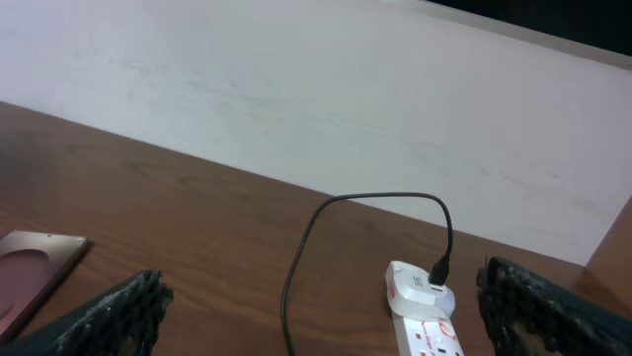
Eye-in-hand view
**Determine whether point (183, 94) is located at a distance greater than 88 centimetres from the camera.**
no

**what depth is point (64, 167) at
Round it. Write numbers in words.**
forty-nine centimetres

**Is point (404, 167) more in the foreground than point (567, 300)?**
no

